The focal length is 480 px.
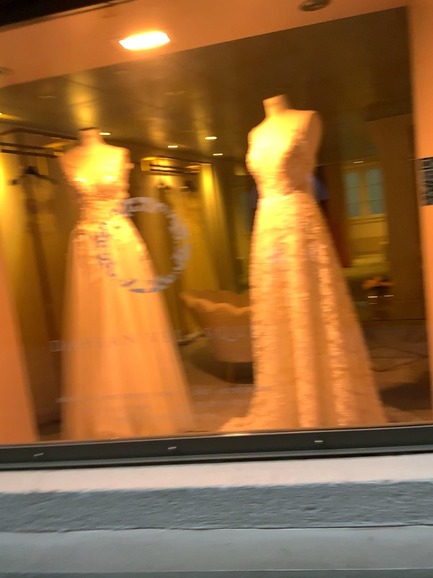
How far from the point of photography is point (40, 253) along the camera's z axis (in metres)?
3.54

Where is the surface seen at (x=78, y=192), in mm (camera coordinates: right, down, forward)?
(-713, -473, 2514)

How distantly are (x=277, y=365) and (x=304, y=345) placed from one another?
0.58 feet

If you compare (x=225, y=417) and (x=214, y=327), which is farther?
(x=214, y=327)

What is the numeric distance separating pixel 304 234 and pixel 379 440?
101 cm

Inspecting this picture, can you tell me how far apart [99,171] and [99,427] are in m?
1.31

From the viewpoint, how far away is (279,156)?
89.4 inches

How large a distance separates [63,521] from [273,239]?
1.49 metres

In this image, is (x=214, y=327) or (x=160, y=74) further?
(x=214, y=327)

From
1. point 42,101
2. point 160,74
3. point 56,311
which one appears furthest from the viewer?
point 56,311

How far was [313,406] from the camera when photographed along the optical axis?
7.64 feet

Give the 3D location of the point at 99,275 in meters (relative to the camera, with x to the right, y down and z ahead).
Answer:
(-0.61, -0.04, 2.53)

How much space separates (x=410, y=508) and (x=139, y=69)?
2.53m

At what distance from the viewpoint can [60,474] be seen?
5.69 ft

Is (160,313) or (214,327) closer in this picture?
(160,313)

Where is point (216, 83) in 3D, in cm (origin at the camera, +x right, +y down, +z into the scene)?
(1, -137, 333)

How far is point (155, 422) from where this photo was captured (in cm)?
234

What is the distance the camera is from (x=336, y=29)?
2.52m

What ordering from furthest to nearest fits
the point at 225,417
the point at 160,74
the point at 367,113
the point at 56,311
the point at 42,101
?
the point at 367,113 → the point at 56,311 → the point at 42,101 → the point at 160,74 → the point at 225,417

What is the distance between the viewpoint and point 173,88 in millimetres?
3268

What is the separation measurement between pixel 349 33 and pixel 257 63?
603 mm

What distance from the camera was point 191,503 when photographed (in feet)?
5.30

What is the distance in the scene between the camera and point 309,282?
90.4 inches
